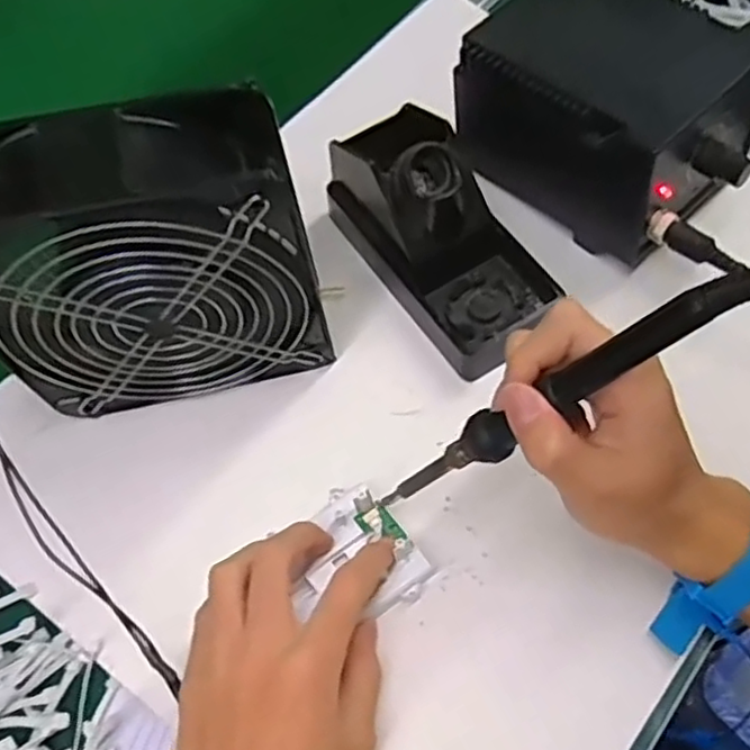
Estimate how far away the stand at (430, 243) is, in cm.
41.4
